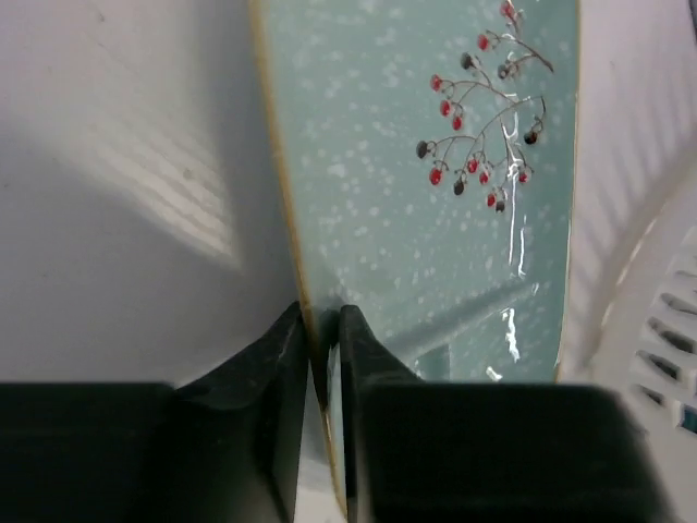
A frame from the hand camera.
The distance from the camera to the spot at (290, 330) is 114 mm.
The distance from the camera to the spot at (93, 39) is 103 mm.
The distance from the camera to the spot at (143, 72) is 110 mm.
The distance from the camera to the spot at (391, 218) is 155 mm.
